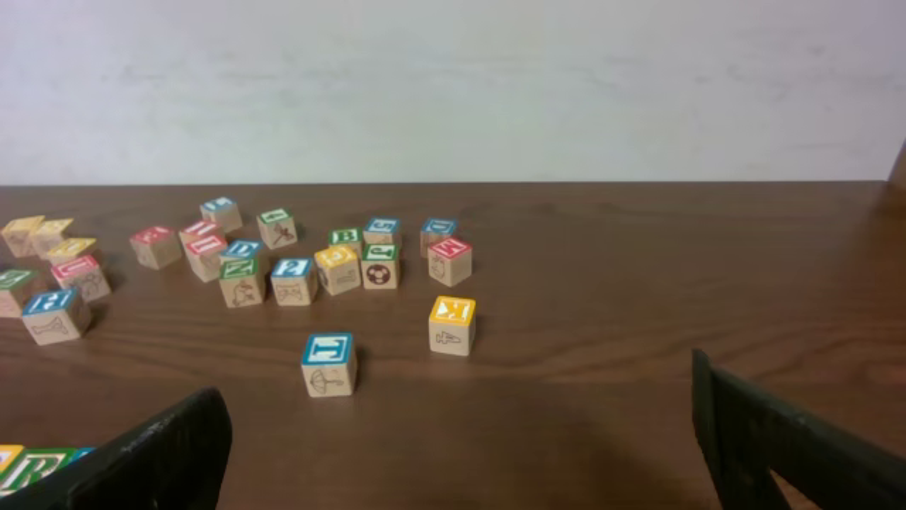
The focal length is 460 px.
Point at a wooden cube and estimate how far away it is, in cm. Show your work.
Pixel: (329, 356)
Endpoints: (329, 333), (329, 395)
Size in the image = 395 - 333 = 62 px
Real size ≈ 4.1 cm
Distance = focal length · real size / size in the image = 460 · 4.1 / 62 = 30.4 cm
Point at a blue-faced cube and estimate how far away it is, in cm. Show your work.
Pixel: (54, 313)
Endpoints: (51, 293), (61, 340)
Size in the image = √((61 - 51)² + (340 - 293)²) = 48 px
Real size ≈ 3.8 cm
Distance = focal length · real size / size in the image = 460 · 3.8 / 48 = 36.4 cm
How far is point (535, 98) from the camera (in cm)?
54.7
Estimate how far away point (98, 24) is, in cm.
52.5
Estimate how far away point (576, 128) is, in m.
0.564
